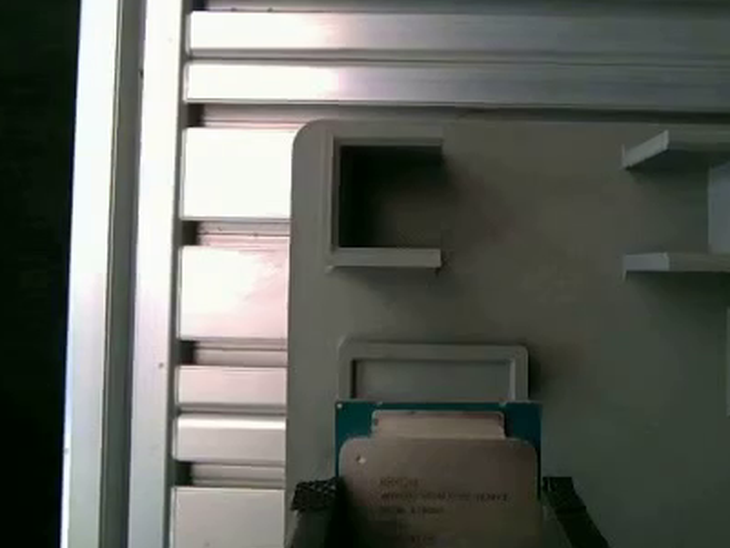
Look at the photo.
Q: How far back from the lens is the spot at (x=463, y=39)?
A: 238mm.
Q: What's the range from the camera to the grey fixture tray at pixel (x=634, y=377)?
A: 231mm.
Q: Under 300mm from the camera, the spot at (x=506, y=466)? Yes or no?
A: Yes.
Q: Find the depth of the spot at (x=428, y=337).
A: 234mm.
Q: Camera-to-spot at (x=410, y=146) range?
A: 199mm.
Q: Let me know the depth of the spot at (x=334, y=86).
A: 241mm.
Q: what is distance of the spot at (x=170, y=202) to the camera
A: 245mm.
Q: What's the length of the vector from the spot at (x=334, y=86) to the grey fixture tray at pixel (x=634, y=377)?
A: 137mm.
